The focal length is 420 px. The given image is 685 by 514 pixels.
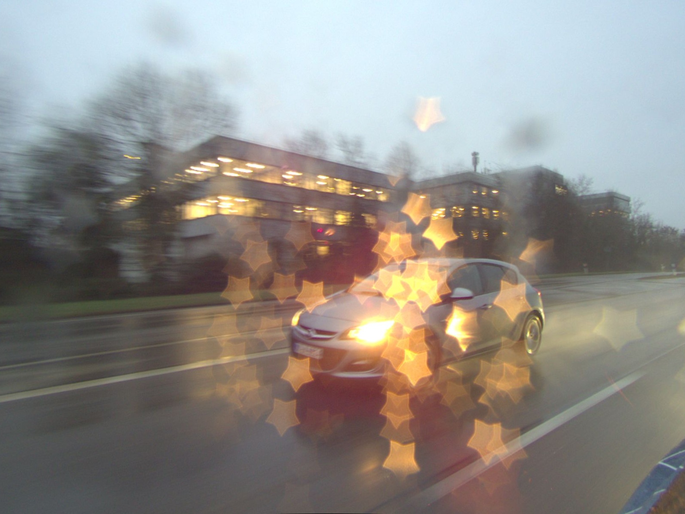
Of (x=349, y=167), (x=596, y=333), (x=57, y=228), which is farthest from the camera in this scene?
(x=349, y=167)

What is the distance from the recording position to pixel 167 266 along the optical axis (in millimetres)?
19415

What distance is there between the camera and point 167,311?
1133 centimetres

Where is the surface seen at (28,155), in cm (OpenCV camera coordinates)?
(-1137, -354, 1504)

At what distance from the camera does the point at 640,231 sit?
245 feet

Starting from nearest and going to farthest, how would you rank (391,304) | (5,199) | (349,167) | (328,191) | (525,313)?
1. (391,304)
2. (525,313)
3. (5,199)
4. (328,191)
5. (349,167)

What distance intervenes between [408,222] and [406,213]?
2.60 m

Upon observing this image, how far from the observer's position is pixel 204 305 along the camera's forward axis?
12.9 meters

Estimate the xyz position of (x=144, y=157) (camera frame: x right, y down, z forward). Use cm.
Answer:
(-992, -480, 2099)

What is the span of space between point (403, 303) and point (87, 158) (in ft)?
49.9

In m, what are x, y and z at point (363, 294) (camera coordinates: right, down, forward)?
(0.28, 0.47, 5.67)

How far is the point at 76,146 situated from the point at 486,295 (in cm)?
1642

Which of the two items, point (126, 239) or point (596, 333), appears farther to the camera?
point (126, 239)

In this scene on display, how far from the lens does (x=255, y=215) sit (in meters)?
26.1

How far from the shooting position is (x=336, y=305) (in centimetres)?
538

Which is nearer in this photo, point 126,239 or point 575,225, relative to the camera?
point 126,239

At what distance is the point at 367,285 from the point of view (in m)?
6.28

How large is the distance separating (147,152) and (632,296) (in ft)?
65.4

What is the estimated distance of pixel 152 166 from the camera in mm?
21816

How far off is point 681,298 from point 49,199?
2324 cm

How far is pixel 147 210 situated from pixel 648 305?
2065 centimetres

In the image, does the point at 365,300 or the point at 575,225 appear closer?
the point at 365,300

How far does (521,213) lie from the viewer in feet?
128
